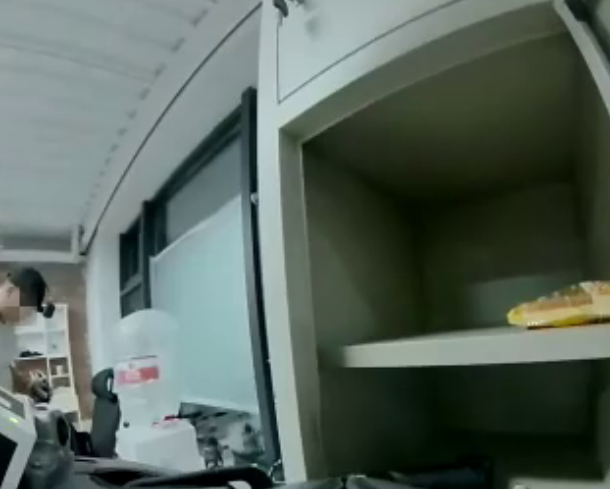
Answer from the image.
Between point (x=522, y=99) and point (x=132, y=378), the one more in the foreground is point (x=522, y=99).
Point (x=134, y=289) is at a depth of 305.3 cm.
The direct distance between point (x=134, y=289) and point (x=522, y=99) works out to 352.3 cm.
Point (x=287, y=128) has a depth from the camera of 29.1 cm.
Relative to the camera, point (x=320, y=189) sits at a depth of 36.5 cm.
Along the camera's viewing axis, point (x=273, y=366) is 24.3 cm out.
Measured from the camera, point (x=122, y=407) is 108.7 cm away.
